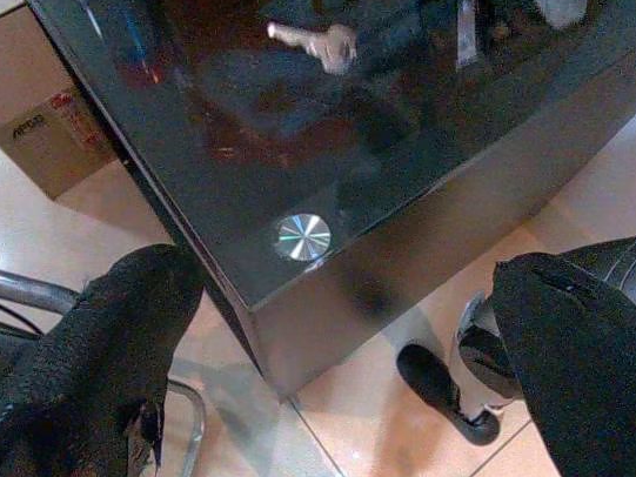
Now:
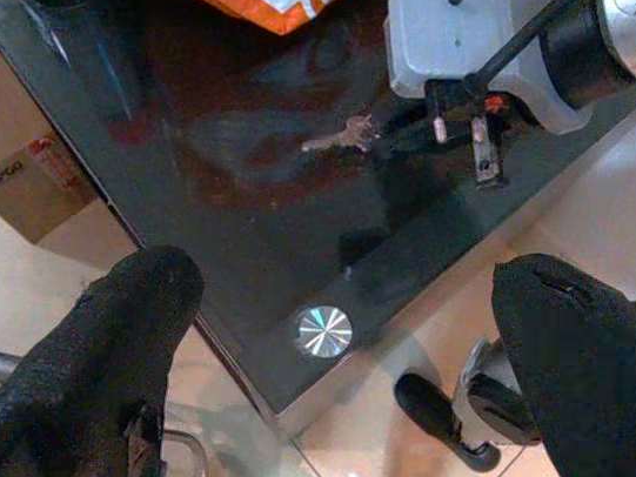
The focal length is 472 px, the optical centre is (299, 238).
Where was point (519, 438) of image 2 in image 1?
[508, 392]
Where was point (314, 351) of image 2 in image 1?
[293, 255]
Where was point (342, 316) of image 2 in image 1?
[321, 222]
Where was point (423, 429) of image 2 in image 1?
[422, 399]
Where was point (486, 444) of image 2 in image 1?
[484, 414]
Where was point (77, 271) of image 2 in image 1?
[93, 230]
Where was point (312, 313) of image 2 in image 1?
[292, 220]
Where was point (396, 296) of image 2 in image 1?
[380, 210]
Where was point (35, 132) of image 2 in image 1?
[58, 86]
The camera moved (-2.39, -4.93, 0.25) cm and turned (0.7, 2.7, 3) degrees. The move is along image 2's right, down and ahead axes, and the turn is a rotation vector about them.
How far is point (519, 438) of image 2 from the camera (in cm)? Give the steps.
Match in image 1: (508, 392)
Lens distortion: small
With the camera's turn undone = (508, 392) rotated by (-0.7, -2.7, -3) degrees = (490, 385)
Shift in y = 385 − 438 = -53 px
Pixels from centre = 385 − 238 = 147 px
Depth = (focal length × move down − pixels from centre × move ahead) / shift = (472 × (-4.93) − 147 × 0.25) / (-53) = (-2326.96 − 36.75) / (-53) = -2363.71 / (-53) = 44.6 cm
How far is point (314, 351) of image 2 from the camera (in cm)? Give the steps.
Match in image 1: (293, 255)
Lens distortion: small
With the camera's turn undone = (293, 255) rotated by (-0.7, -2.7, -3) degrees = (272, 262)
Shift in y = 262 − 351 = -89 px
Pixels from centre = 262 − 238 = 24 px
Depth = (focal length × move down − pixels from centre × move ahead) / shift = (472 × (-4.93) − 24 × 0.25) / (-89) = (-2326.96 − 6) / (-89) = -2332.96 / (-89) = 26.2 cm
